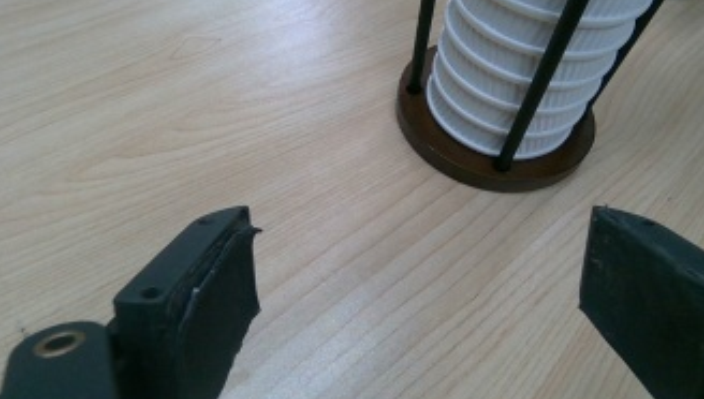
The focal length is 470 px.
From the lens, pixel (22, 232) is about 19.5 cm away.
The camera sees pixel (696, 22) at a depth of 33.0 cm.
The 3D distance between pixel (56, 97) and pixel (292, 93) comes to 11.9 cm.
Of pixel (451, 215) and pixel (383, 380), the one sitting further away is pixel (451, 215).
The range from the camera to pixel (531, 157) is 22.2 cm.
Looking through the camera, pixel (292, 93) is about 25.4 cm away.
